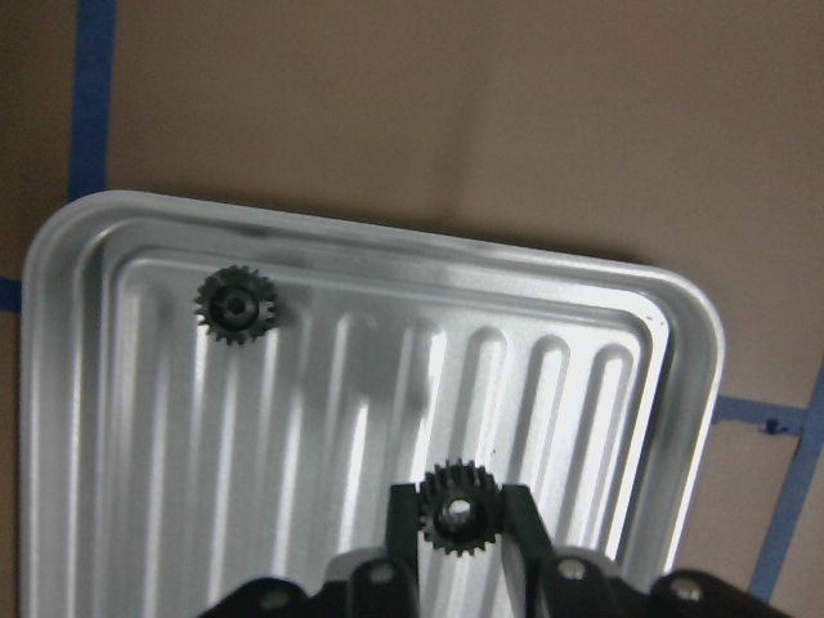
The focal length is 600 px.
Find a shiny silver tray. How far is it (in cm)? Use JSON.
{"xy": [671, 386], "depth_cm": 19.1}
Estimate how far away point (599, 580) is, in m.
0.11
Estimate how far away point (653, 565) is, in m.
0.20
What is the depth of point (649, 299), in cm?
18.3
